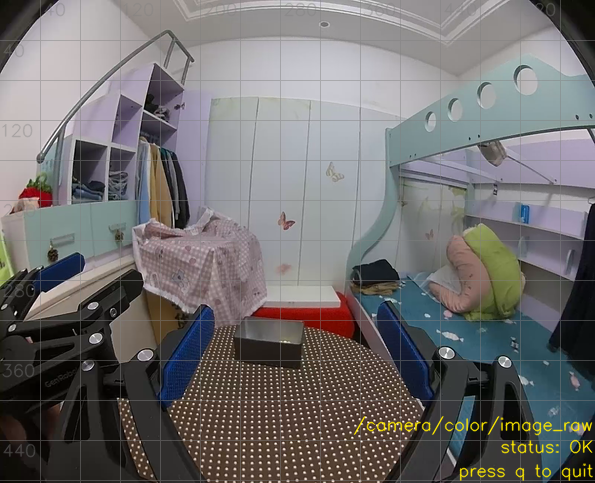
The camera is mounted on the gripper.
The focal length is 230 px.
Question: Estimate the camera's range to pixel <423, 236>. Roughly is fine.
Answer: 1.7 meters.

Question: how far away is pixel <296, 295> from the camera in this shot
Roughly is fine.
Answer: 1.6 meters.

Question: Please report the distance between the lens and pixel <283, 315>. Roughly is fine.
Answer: 1.5 meters.

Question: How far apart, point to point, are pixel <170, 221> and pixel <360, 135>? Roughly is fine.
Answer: 1.5 meters.

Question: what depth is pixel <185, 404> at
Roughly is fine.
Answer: 0.3 meters.

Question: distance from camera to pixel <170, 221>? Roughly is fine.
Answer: 1.3 meters.

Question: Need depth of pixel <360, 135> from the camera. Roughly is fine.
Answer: 1.6 meters.

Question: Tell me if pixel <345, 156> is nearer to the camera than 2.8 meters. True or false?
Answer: True.

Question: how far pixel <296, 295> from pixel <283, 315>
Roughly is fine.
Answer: 0.2 meters.

